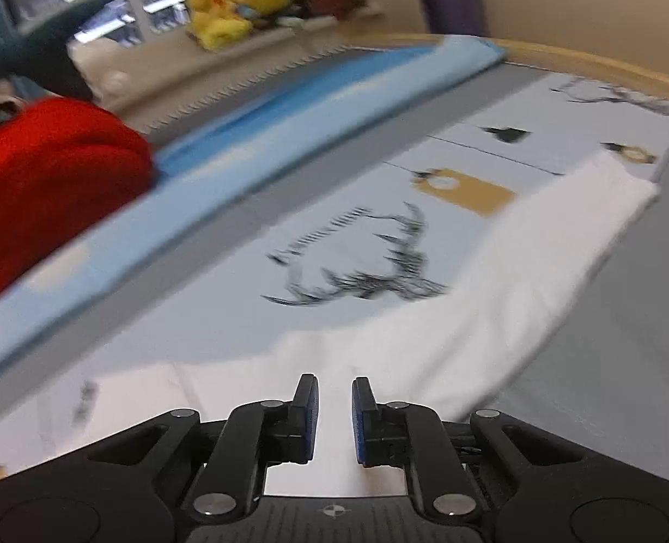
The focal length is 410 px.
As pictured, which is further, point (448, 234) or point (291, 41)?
point (291, 41)

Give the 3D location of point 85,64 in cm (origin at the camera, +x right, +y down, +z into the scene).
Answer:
(-70.2, -59.6, 89.0)

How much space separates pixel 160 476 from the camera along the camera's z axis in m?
0.06

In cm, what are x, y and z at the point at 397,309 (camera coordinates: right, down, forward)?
(5.1, 3.0, 32.5)

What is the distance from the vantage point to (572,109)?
1.838 feet

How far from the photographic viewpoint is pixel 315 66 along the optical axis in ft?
3.65

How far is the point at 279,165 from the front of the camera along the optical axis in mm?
581

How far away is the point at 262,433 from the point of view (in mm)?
84

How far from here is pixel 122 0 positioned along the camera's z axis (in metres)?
1.43

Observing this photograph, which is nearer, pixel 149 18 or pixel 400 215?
pixel 400 215

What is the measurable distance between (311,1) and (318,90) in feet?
2.11

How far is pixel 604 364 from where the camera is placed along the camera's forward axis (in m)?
0.23

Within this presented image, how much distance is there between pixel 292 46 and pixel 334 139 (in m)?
0.78

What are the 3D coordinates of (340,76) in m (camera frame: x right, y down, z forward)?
(0.015, -0.478, 0.920)

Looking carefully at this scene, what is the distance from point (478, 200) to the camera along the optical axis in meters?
0.42

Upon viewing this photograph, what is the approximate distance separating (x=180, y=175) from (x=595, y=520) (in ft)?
2.44

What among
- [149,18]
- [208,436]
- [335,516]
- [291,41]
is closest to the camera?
[335,516]

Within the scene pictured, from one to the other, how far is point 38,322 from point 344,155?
1.615 feet

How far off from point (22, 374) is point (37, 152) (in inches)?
13.23

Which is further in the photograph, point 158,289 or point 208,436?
point 158,289

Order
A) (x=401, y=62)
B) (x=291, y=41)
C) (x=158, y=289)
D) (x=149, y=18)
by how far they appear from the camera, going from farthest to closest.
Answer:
(x=149, y=18), (x=291, y=41), (x=401, y=62), (x=158, y=289)

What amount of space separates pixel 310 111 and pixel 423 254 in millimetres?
431

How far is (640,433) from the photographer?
18.7 centimetres
